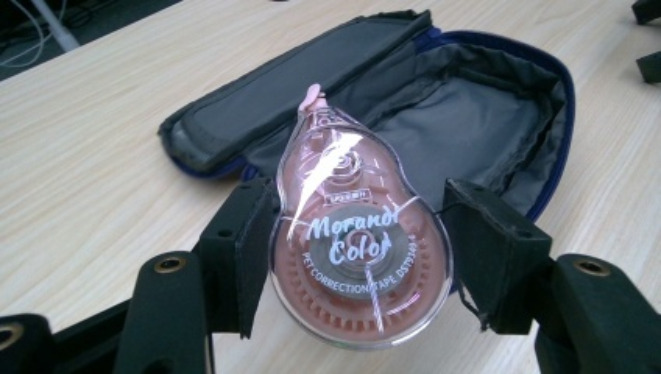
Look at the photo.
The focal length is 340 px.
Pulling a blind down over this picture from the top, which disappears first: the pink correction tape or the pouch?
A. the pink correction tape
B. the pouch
B
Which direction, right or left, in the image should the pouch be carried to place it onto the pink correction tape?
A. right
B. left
B
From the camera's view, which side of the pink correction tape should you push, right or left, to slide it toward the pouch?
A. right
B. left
B
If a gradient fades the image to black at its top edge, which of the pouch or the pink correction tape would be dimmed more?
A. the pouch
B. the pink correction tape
A
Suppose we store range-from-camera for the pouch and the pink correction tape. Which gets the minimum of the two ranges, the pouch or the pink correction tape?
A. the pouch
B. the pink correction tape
B
